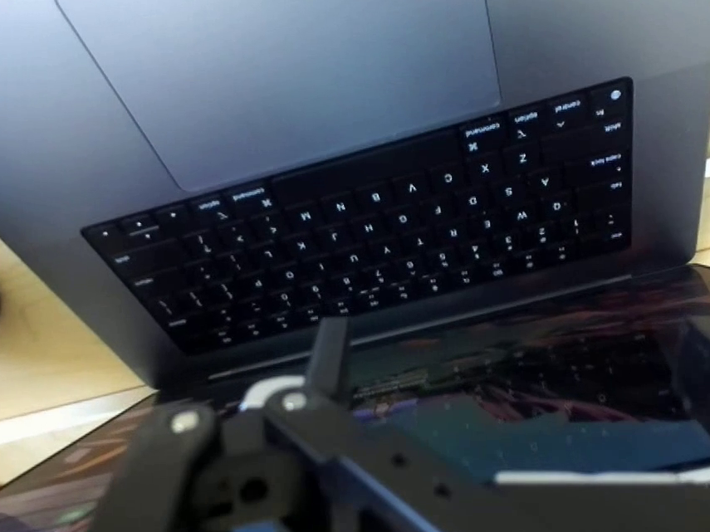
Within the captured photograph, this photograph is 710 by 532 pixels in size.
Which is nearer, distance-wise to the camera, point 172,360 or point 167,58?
point 167,58

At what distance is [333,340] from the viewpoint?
143mm

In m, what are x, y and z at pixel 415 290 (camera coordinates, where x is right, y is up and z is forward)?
(0.037, -0.015, 0.363)

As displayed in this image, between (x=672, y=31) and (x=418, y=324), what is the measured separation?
0.21 meters

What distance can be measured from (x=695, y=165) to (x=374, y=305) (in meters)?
0.19

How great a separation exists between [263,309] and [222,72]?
0.15m

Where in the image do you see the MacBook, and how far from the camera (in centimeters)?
[294, 71], 27.1 centimeters

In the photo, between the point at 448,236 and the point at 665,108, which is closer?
the point at 665,108

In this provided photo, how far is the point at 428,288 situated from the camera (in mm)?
363

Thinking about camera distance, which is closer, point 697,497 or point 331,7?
point 697,497

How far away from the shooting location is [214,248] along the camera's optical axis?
0.33 metres

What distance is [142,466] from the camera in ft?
0.32

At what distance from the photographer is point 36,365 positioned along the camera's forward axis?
40.8 centimetres

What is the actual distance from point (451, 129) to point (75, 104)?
16.9 centimetres

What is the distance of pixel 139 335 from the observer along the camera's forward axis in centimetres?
37.8

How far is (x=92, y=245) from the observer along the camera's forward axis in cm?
32.9

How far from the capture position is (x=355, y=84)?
0.903 feet

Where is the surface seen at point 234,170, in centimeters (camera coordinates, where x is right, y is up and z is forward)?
(-5.8, 4.7, 30.3)
